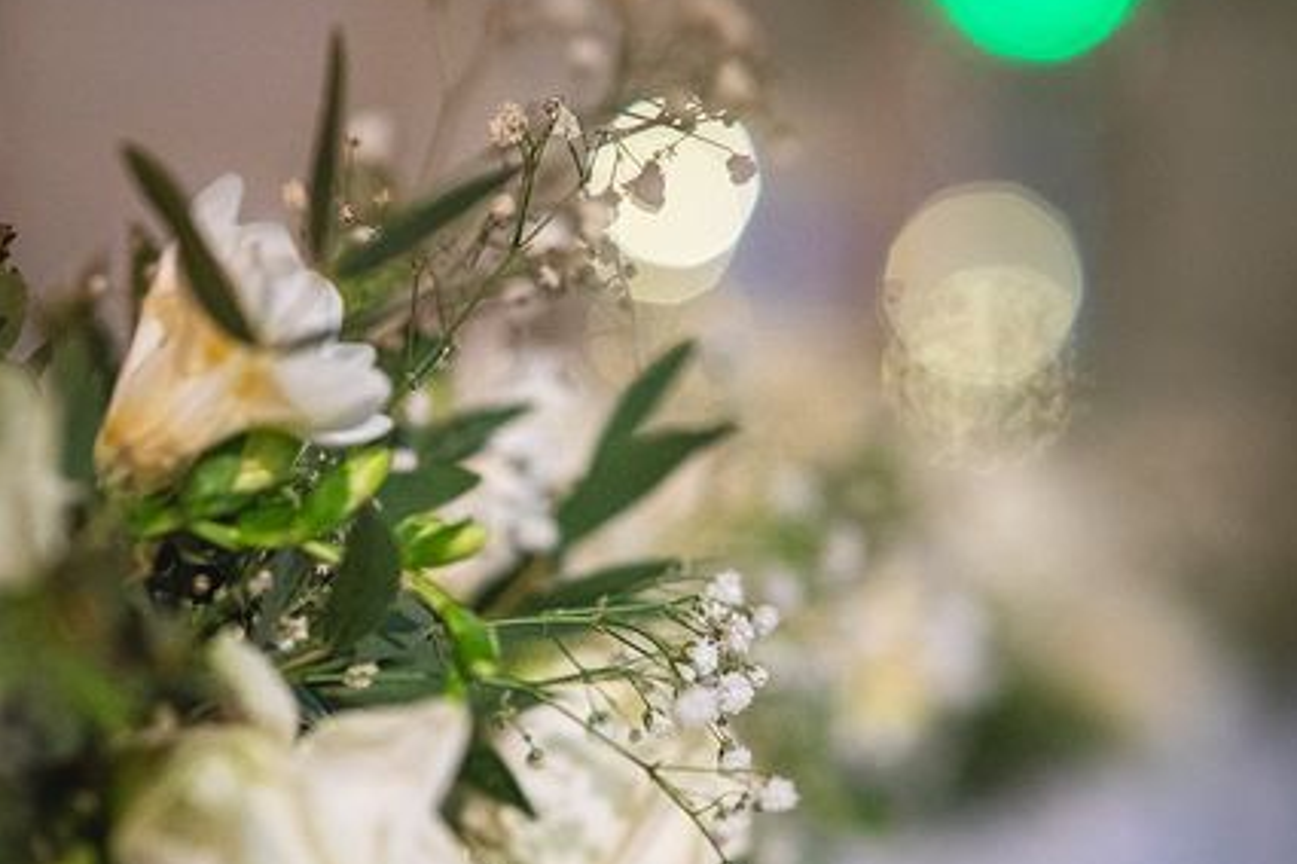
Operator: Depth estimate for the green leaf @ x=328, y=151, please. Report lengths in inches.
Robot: 26.3 in
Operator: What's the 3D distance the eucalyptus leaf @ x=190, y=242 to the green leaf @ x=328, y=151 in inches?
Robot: 3.9 in
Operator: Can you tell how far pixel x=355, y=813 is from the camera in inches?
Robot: 22.7 in
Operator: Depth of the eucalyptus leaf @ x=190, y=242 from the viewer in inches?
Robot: 22.6 in
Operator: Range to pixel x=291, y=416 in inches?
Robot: 23.6 in
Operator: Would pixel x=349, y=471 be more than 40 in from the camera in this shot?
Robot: No
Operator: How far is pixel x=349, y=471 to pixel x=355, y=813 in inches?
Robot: 2.8 in
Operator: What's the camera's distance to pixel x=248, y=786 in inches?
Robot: 22.5 in
